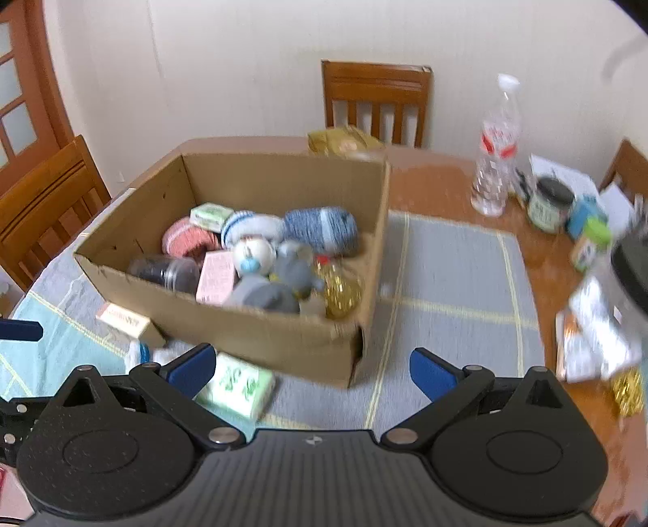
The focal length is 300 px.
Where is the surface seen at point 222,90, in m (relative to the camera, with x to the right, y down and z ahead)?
(-0.384, -0.787, 1.049)

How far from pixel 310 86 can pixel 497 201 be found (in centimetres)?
89.0

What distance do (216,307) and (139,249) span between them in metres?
0.217

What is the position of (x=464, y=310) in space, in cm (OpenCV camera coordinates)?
(16.1, 3.5, 29.3)

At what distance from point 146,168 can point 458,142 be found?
1.606 meters

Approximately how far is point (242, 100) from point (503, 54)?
40.47 inches

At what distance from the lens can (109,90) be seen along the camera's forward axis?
1111 mm

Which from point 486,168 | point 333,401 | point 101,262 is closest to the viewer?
point 333,401

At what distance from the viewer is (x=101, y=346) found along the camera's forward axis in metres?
0.279

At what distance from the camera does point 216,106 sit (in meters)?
1.113

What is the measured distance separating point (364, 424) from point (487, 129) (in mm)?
393

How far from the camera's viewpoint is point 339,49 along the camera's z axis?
2.746ft

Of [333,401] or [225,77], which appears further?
[225,77]

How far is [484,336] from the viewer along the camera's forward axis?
26.8 centimetres

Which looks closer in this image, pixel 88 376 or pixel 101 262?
pixel 88 376

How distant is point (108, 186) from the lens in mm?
1669

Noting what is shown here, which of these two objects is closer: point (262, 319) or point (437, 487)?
point (437, 487)

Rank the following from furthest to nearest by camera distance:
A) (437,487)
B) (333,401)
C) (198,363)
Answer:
(333,401)
(198,363)
(437,487)

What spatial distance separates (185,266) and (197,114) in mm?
1198

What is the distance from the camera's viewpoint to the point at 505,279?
1.037ft

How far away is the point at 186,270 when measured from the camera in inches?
11.58

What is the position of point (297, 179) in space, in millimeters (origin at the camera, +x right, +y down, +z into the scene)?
(-20, -118, 349)

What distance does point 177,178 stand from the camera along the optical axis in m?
0.369
